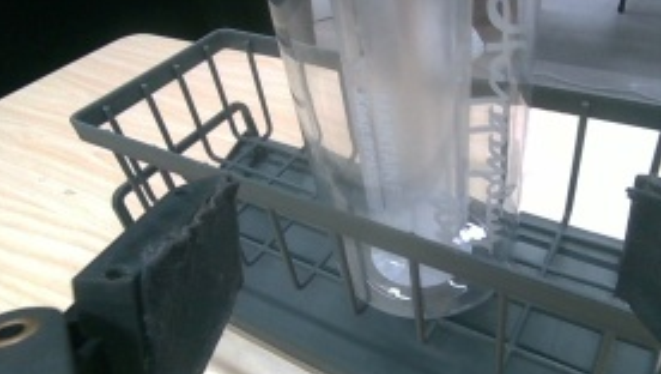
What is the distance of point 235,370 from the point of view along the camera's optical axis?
0.240m

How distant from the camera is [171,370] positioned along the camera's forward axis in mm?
71

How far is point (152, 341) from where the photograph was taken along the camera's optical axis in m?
0.066

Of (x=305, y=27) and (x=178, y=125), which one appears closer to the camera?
(x=305, y=27)

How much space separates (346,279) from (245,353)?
87 millimetres

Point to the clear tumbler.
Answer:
(403, 85)

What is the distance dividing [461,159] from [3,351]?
0.361 feet

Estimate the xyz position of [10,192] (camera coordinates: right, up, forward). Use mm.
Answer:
(-216, -4, 377)

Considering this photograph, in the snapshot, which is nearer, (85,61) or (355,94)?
(355,94)

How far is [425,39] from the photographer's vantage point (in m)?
0.120

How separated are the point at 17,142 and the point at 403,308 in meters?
0.373

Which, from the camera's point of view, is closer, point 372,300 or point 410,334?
point 372,300

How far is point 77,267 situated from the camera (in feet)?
1.012

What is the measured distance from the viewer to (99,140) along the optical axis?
0.215 metres

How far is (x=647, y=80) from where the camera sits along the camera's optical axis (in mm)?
1434

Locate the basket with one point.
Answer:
(173, 137)

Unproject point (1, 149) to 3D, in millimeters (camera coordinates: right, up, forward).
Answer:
(-252, 29, 425)

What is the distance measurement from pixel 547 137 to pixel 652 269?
0.262m

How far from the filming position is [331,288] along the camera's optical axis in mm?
236
